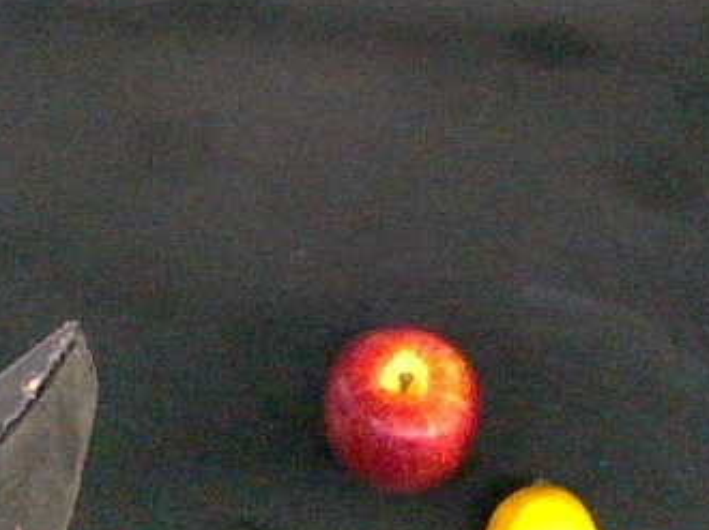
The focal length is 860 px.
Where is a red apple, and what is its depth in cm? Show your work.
Pixel: (404, 400)
Edges: (402, 327), (402, 492)
Span in the image = 492 - 327 = 165 px
Physical span ≈ 8.1 cm
Depth = focal length · physical span / span in the image = 860 · 8.1 / 165 = 42.2 cm
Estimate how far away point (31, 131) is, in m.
0.596
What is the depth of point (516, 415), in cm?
46.7
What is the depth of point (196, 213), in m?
0.556
